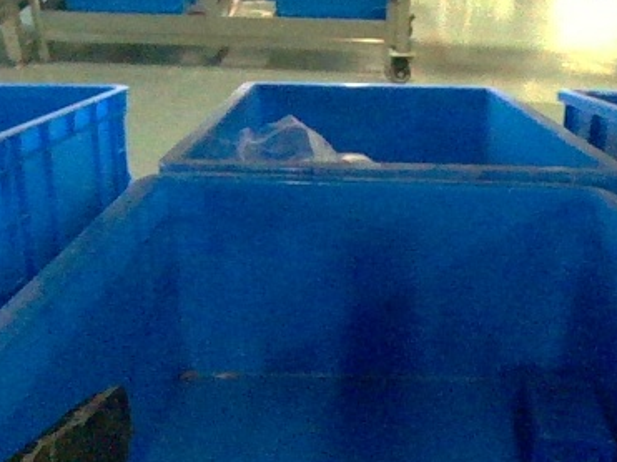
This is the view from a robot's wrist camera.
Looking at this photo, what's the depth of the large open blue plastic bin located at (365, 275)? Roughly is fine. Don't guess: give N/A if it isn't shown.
Roughly 49 cm.
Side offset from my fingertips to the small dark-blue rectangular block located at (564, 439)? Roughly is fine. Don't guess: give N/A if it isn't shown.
Right 12 cm.
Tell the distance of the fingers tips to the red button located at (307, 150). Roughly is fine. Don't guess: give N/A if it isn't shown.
N/A
